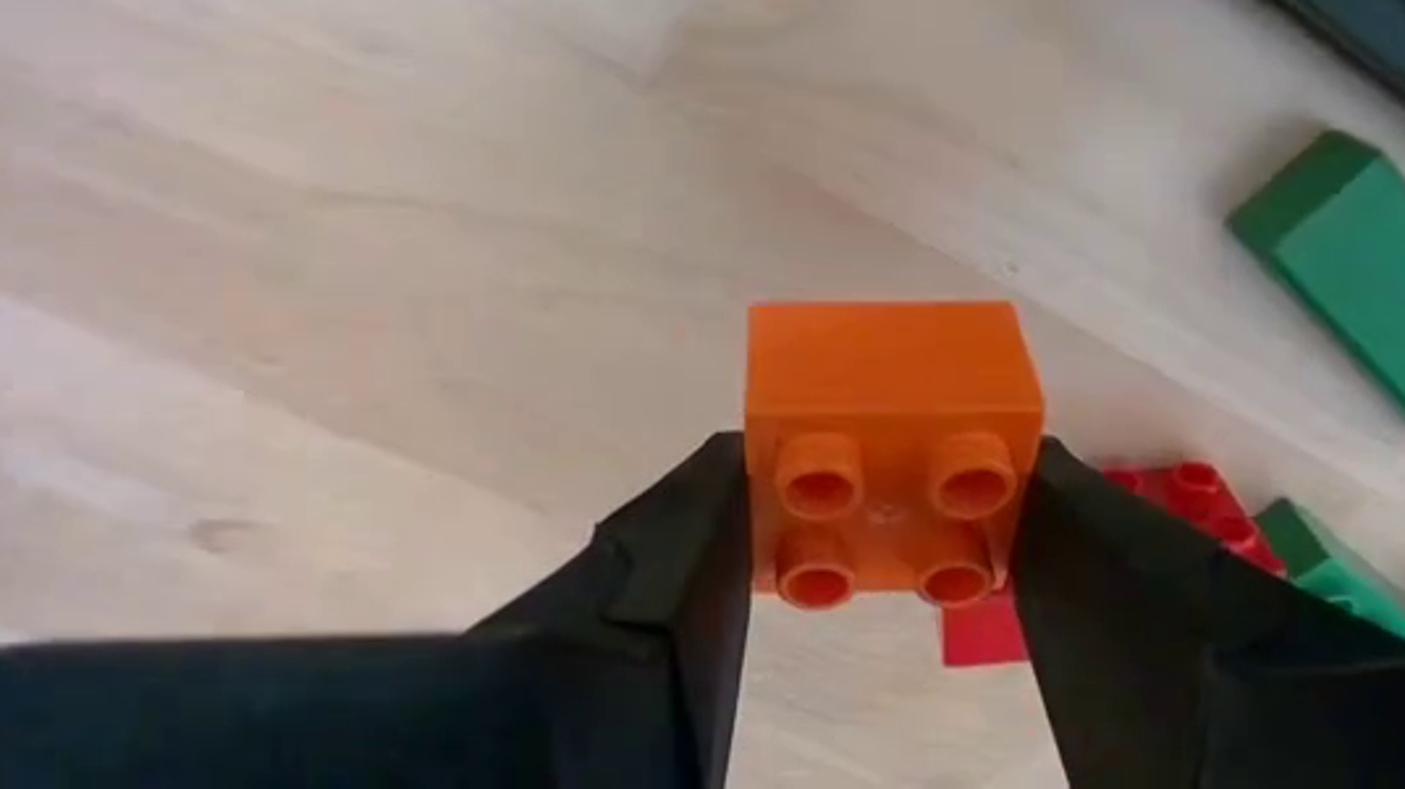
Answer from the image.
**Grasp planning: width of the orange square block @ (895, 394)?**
0.031 m

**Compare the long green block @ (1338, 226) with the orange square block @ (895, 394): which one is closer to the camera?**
The orange square block

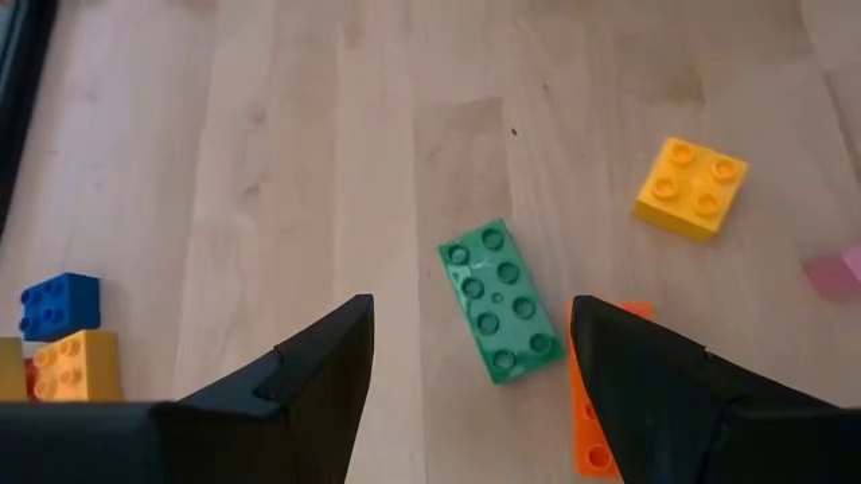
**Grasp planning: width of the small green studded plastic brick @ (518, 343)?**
0.031 m

